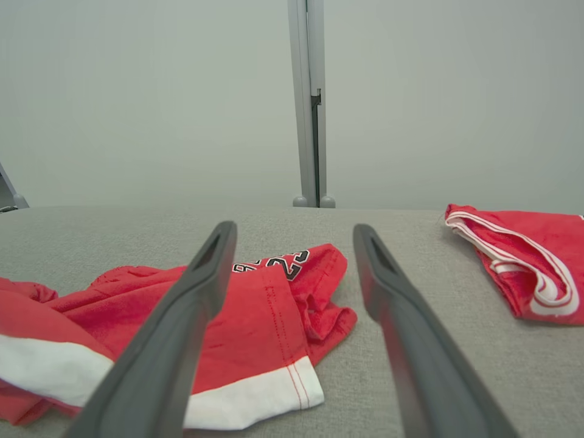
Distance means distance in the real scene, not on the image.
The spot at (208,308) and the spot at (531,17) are 28.1 inches apart.
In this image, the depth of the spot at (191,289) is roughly 3.1 inches.
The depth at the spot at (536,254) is 11.5 inches.
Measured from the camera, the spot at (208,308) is 3.2 inches away.
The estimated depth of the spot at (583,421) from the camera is 7.1 inches.
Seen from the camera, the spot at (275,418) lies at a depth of 7.9 inches.
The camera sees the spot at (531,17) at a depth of 19.4 inches.
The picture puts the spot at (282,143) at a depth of 28.0 inches.
